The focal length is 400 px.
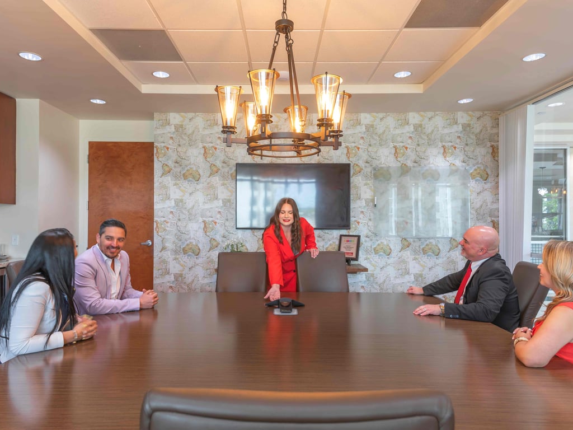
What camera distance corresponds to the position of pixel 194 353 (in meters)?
1.43

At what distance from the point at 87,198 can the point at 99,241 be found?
3.20 metres

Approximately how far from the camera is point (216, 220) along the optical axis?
15.4ft

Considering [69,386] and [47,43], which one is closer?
[69,386]

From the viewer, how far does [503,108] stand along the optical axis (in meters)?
4.59

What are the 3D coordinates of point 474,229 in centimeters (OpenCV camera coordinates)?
(101, 8, 218)

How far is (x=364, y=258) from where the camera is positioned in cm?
471

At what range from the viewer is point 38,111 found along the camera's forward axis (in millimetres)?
4145

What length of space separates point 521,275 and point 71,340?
230cm

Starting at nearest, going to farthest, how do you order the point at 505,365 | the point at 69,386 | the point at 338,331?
the point at 69,386
the point at 505,365
the point at 338,331

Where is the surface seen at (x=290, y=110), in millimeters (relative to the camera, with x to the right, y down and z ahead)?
(20, -604, 2325)

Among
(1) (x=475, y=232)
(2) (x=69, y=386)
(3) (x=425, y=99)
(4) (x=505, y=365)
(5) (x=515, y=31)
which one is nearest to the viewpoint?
(2) (x=69, y=386)

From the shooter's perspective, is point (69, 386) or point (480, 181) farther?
point (480, 181)

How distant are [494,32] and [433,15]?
17.4 inches

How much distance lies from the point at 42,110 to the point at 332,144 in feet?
11.5

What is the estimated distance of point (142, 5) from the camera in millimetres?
2539

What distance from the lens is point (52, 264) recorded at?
150cm

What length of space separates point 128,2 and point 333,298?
2.26 metres

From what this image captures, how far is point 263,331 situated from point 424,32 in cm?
246

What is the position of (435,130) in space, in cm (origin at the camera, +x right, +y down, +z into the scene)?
(174, -99, 476)

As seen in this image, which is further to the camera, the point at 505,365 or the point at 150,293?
the point at 150,293

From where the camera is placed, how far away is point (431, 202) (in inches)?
187

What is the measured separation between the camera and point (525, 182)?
4.23 m
